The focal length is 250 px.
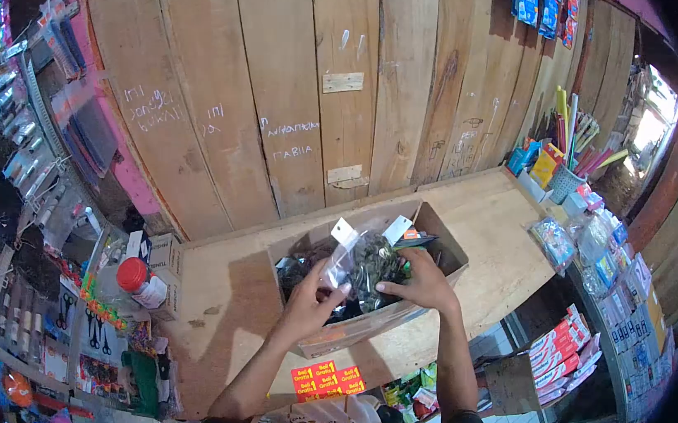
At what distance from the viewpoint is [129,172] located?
55.4 cm

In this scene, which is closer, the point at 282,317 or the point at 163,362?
the point at 282,317

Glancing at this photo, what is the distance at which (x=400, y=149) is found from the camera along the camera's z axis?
0.88 metres

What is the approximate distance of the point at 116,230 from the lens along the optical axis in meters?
0.67

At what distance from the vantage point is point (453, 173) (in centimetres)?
108.2

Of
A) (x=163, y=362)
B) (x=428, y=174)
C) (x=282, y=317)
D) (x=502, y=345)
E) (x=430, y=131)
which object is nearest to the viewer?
(x=282, y=317)

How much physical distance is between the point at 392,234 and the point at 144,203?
2.432ft

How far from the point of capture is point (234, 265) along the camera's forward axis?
765 millimetres

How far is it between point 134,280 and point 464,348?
738 millimetres

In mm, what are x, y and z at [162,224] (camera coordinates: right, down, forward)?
(-605, 46, 719)

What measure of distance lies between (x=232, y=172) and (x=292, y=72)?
0.37 meters

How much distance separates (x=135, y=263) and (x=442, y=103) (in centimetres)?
105.5

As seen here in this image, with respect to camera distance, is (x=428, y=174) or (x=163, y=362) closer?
(x=163, y=362)

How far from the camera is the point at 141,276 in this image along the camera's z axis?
47.8 cm

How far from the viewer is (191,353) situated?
55.3 cm

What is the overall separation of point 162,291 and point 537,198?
1.57 meters

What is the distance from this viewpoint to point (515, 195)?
1001 millimetres

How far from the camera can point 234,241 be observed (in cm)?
84.8

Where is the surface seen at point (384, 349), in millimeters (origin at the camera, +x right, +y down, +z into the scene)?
(129, 378, 613)

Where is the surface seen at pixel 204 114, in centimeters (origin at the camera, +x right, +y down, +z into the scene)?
(-37.2, -27.3, 59.7)

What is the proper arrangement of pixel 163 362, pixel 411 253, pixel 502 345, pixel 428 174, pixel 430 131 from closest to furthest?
pixel 411 253, pixel 163 362, pixel 430 131, pixel 428 174, pixel 502 345

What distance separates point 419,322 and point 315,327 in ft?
1.48

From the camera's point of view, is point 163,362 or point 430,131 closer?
point 163,362
